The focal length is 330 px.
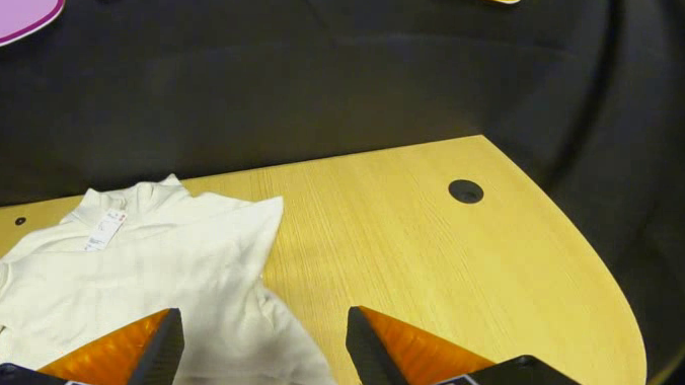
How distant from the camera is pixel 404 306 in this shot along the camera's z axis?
1.061 feet

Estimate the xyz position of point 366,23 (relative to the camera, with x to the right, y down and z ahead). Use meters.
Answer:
(0.039, -0.217, 0.331)

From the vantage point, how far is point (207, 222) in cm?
37.5

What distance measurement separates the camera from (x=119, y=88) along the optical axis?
284mm

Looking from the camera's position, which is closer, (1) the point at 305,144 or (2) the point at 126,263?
(2) the point at 126,263

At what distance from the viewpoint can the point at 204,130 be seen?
39.0cm

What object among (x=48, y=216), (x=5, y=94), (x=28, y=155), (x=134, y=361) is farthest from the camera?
(x=48, y=216)

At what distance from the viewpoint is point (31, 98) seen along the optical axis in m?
0.234

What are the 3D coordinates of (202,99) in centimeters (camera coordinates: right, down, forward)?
(-16.3, -12.7, 34.6)

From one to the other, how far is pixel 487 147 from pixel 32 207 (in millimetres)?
845

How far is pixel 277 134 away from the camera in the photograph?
441mm

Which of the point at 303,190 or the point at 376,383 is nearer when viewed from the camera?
the point at 376,383

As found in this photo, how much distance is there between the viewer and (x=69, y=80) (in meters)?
0.244

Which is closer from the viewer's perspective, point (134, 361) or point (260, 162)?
point (134, 361)

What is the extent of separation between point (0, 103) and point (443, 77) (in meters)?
0.609

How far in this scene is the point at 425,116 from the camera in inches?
19.68

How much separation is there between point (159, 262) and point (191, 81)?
248 mm

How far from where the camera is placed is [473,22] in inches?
14.65

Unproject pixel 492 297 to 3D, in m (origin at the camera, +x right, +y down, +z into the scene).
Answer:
(0.178, 0.133, 0.326)

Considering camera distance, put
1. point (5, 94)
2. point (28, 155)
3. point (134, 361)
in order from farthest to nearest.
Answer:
point (28, 155) > point (5, 94) > point (134, 361)

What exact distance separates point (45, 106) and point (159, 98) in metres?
0.154

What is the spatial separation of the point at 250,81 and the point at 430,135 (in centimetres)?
32.9

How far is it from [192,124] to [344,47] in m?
0.221
